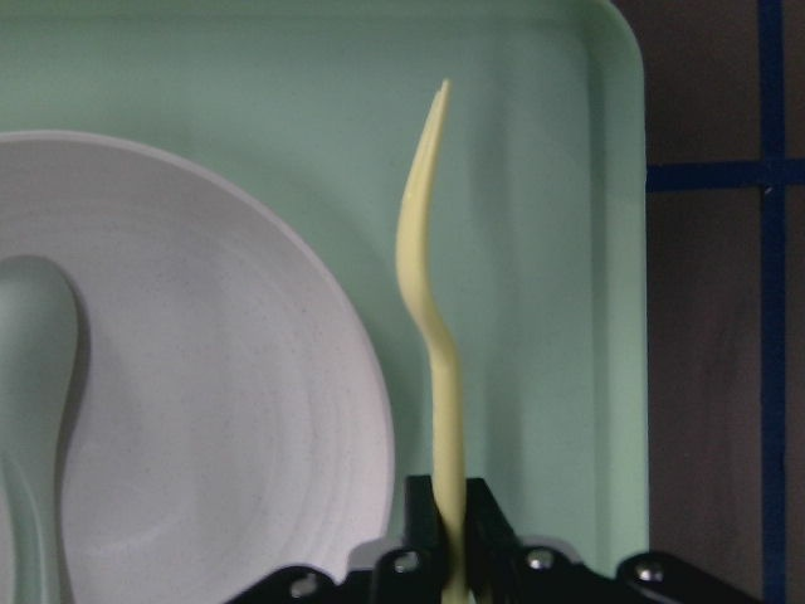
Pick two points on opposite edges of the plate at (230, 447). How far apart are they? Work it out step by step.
Actual size ≈ 9.2 cm
Edges: (77, 375), (359, 319)
Size in the image = √((359 − 77)² + (375 − 319)²) = 288 px
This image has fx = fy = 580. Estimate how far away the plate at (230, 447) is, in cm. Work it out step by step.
Depth = focal length × actual size / size in the image = 580 × 9.2 / 288 = 18.5 cm
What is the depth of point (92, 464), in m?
0.19
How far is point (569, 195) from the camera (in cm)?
20.3
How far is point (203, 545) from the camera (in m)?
0.20
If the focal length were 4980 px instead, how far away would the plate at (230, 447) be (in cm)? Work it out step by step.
Depth = focal length × actual size / size in the image = 4980 × 9.2 / 288 = 159.1 cm
